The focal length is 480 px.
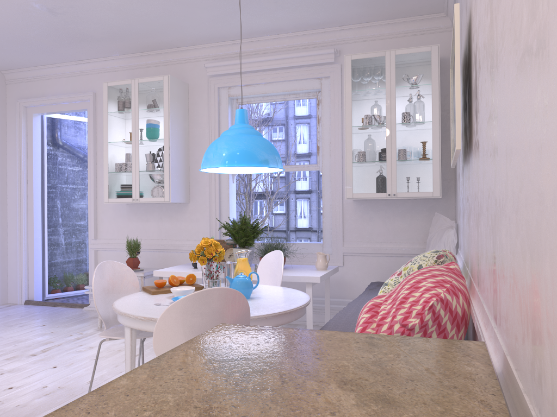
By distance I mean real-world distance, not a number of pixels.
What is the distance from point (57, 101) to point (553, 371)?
20.4ft

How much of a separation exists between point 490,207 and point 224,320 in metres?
1.09

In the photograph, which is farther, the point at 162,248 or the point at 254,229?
the point at 162,248

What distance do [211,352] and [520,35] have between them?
85cm

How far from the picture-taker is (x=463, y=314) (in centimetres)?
192

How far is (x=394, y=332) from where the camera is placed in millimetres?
1910

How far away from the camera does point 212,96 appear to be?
5.20 meters

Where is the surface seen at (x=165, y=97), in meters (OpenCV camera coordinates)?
(-1.15, -1.14, 4.94)

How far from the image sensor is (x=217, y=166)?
297 centimetres

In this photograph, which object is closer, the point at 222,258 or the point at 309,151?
the point at 222,258

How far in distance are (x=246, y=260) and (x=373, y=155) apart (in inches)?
71.9

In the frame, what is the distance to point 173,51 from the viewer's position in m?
5.30

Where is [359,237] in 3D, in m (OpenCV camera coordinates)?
(0.79, 0.28, 4.70)

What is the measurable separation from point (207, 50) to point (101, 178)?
6.36 feet

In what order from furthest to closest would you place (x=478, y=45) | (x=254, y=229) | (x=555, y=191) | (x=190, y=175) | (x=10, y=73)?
1. (x=10, y=73)
2. (x=190, y=175)
3. (x=254, y=229)
4. (x=478, y=45)
5. (x=555, y=191)

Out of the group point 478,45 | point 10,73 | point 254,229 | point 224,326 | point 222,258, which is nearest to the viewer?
point 224,326

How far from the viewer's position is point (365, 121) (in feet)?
14.1

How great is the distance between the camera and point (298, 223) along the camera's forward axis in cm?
837

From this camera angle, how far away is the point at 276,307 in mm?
2566

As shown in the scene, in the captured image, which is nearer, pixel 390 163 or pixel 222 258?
pixel 222 258

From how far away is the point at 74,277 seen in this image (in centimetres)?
651

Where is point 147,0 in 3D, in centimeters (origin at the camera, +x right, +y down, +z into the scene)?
(-110, -176, 407)

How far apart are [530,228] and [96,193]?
5.53 m
